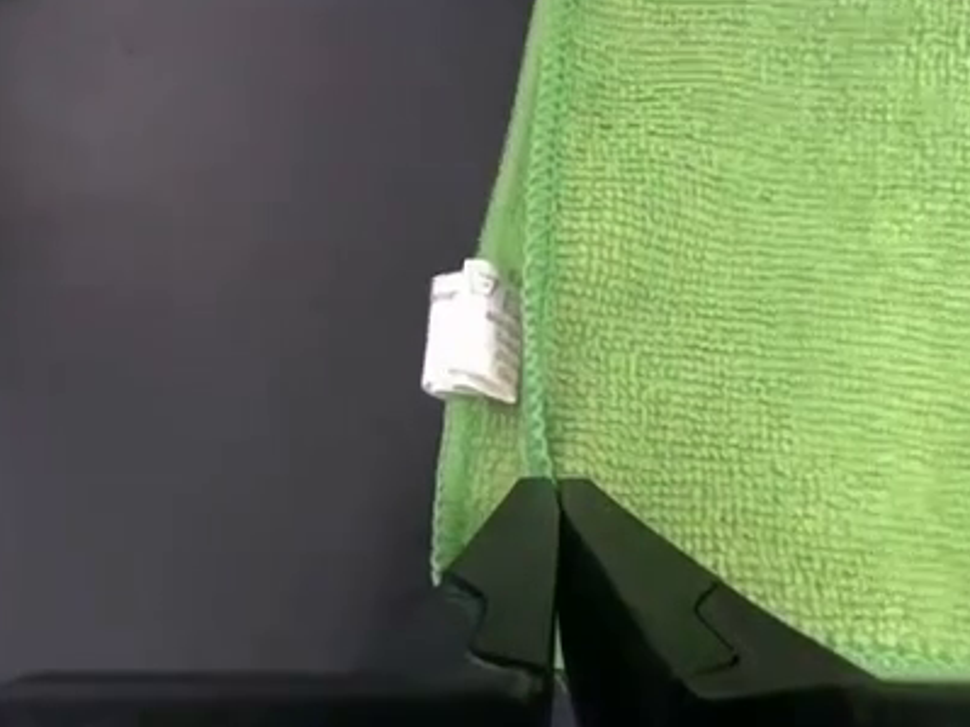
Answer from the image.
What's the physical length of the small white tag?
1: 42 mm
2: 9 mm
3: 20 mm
3: 20 mm
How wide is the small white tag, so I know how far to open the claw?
14 mm.
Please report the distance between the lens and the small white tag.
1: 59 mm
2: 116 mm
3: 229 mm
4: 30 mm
2: 116 mm
